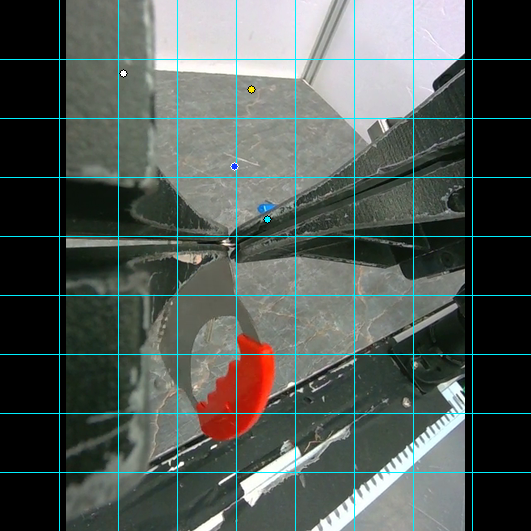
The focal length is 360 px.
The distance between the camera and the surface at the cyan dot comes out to thirteen centimetres.
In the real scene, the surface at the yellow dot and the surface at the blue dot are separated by thirty-two centimetres, point to point.
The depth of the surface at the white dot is three centimetres.
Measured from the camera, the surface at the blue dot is sixty-three centimetres away.
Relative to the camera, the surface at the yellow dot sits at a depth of eighty-four centimetres.
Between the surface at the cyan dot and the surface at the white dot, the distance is ten centimetres.
